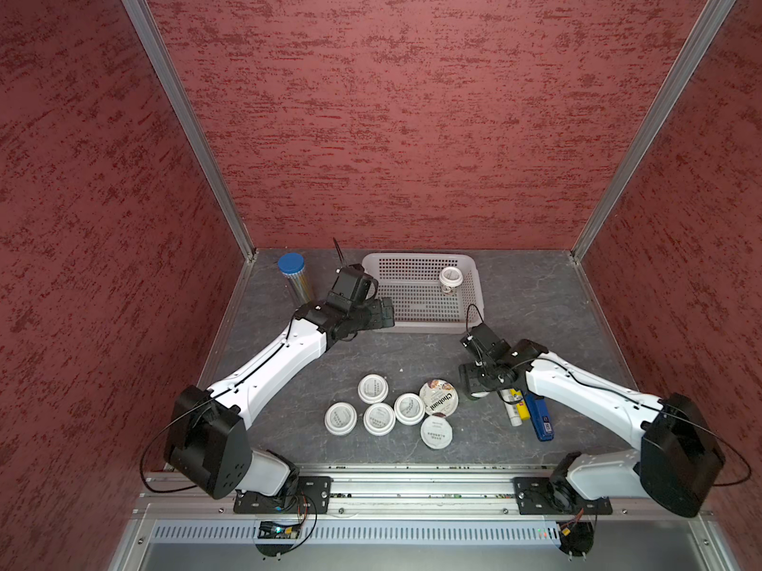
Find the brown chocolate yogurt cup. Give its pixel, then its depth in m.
(439, 397), 0.844 m
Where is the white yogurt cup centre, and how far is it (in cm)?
(410, 408), 82.0 cm
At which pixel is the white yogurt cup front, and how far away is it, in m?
(435, 432), 0.782 m
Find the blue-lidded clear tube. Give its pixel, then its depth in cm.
(291, 263), 91.6 cm
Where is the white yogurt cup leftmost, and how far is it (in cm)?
(341, 418), 80.1 cm
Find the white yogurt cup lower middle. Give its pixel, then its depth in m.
(379, 418), 0.800 m
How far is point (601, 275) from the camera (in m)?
1.16
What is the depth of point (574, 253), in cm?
126.5
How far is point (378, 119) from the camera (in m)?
0.90
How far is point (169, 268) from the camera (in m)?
0.85
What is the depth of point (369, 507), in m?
0.74
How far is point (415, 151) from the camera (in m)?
0.97
